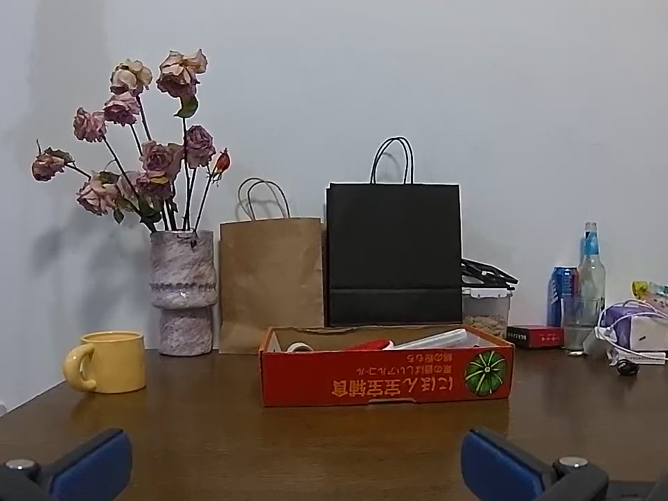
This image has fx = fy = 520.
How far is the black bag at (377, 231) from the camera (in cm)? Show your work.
True span ≈ 25.6 cm
Opposite edges: (327, 232), (460, 230)
Apparent span = √((460 − 327)² + (232 − 230)²) = 133 px
Depth = focal length × true span / apparent span = 520 × 25.6 / 133 = 100.1 cm
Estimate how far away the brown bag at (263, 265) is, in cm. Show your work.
True span ≈ 21.1 cm
Opposite edges: (219, 265), (322, 265)
Apparent span = 322 − 219 = 103 px
Depth = focal length × true span / apparent span = 520 × 21.1 / 103 = 106.5 cm
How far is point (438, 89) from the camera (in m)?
1.04
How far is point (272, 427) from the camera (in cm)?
56.8
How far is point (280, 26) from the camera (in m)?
1.03
